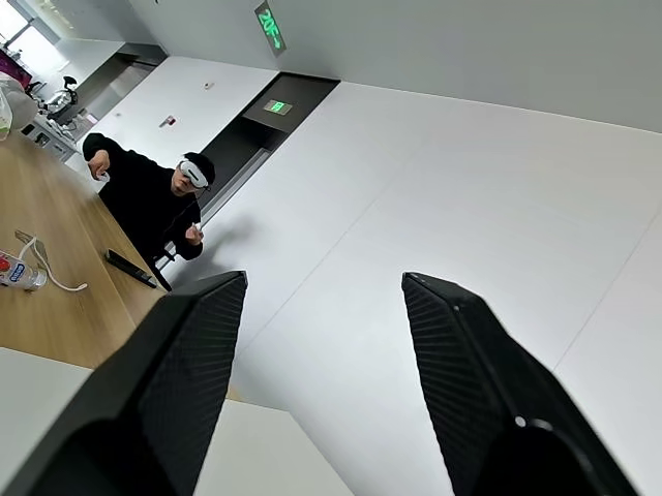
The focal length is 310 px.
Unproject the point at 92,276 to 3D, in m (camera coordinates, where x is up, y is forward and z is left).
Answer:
(-0.025, 0.693, 0.531)

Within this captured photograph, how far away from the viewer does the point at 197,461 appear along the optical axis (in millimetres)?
70

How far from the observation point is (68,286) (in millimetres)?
586

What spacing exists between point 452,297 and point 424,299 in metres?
0.012

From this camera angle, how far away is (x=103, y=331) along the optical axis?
1.820 feet

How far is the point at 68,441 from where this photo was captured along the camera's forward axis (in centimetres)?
4.3

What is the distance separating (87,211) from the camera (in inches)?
39.34

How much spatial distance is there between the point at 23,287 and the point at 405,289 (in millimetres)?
623

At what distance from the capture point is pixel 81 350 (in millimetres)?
468

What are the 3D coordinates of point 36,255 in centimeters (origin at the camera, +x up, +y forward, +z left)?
(1.8, 58.4, 55.5)

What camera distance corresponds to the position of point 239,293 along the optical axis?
9.7 centimetres

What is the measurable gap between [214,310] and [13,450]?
1.152 feet

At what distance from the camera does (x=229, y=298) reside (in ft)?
0.287

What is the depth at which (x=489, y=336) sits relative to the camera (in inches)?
2.42

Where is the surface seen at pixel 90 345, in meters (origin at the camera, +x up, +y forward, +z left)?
(-0.127, 0.492, 0.381)

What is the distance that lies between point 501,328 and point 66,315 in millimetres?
650
